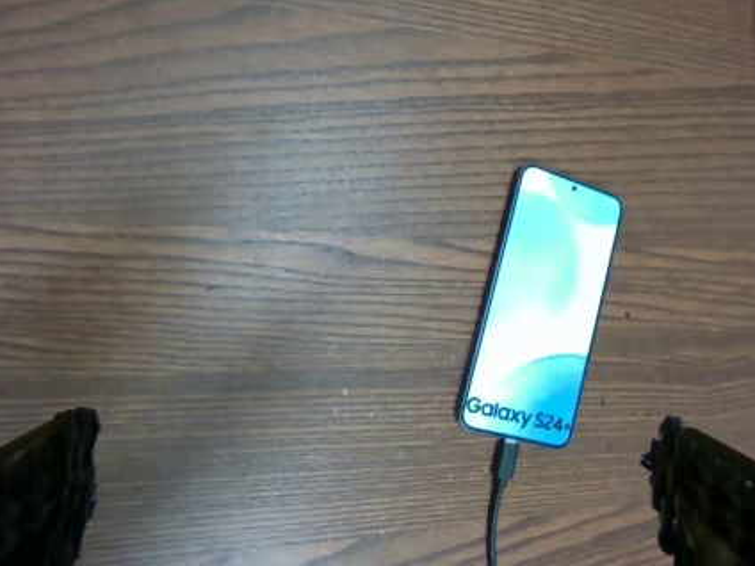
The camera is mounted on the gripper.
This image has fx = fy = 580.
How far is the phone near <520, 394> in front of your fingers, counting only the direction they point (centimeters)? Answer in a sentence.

Along the gripper's pointing direction, the phone near <520, 394> lies ahead of the fingertips by 19.1cm.

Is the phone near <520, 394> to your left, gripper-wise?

No.

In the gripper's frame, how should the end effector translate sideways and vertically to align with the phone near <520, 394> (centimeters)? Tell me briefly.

Move 7.8cm to the right and 15.0cm down.

